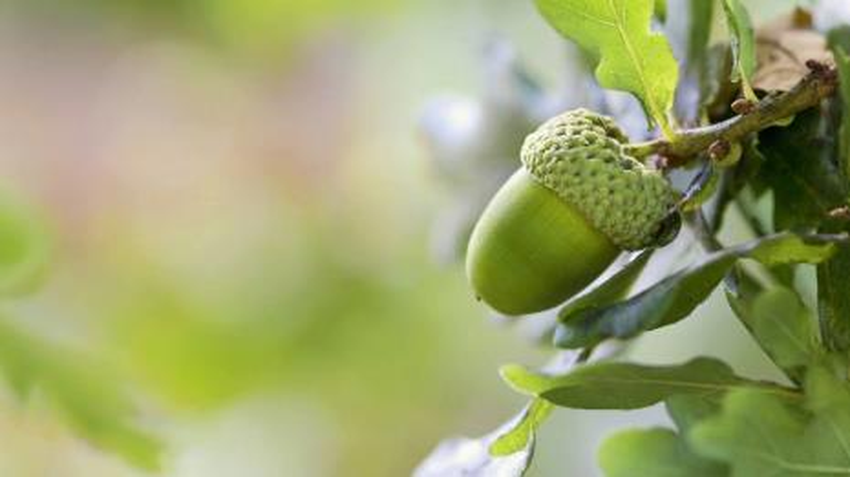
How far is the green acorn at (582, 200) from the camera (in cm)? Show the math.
Endpoints: (469, 284), (628, 139)
Physical size ≈ 2.4 cm
Size in pixels = √((628 - 469)² + (284 - 139)²) = 215 px
Focal length ≈ 2490 px
Depth = focal length × physical size / size in pixels = 2490 × 2.4 / 215 = 27.8 cm
